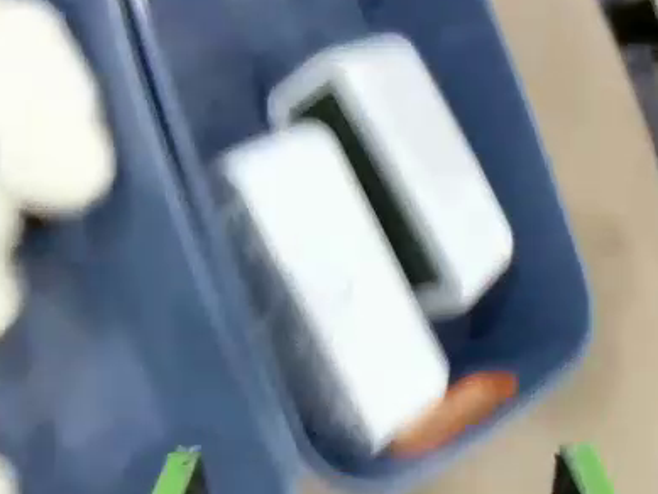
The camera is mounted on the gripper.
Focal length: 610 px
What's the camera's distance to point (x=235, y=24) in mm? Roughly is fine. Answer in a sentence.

From the viewpoint of this photo, point (x=235, y=24) is 319 mm away.

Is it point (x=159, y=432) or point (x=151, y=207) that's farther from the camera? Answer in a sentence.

Seen from the camera, of point (x=159, y=432) and point (x=151, y=207) the further one is point (x=159, y=432).

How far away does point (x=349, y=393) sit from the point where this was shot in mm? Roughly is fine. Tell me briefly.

The depth at point (x=349, y=393) is 222 mm.

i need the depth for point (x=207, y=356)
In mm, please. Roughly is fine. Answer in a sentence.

Seen from the camera, point (x=207, y=356) lies at a depth of 200 mm.

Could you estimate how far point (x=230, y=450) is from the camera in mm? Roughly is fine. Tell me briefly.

Looking through the camera, point (x=230, y=450) is about 210 mm away.

